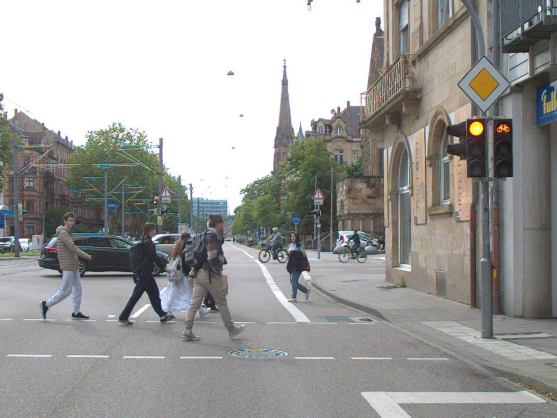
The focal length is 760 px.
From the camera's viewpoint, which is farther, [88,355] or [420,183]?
[420,183]

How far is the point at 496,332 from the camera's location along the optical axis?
38.2 ft

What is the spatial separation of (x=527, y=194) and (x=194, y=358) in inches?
285

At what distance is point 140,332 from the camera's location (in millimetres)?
11567

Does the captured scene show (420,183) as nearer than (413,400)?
No

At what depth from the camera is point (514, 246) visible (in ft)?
45.0

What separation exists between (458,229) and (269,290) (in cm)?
768

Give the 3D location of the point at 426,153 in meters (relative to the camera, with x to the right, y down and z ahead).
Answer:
(3.57, -1.26, 18.62)

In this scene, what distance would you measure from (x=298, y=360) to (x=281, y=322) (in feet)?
14.3

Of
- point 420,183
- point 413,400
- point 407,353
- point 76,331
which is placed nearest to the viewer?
point 413,400

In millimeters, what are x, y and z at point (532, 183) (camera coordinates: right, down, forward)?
(4419, -421, 13581)

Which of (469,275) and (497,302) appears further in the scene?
(469,275)

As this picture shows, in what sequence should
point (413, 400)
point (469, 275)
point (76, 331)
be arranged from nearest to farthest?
point (413, 400) → point (76, 331) → point (469, 275)

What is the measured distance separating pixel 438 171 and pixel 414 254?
2.62 meters

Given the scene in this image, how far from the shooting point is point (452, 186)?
16.5 metres

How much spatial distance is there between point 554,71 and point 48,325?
959 cm

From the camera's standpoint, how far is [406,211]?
22.5m

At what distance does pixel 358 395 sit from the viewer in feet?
23.6

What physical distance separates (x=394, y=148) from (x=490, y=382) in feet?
47.7

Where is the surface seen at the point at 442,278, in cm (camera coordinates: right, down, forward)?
(369, 151, 1746)

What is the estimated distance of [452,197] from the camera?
16.6m

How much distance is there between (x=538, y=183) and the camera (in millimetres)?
13488

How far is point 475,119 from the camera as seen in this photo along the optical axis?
14825 mm
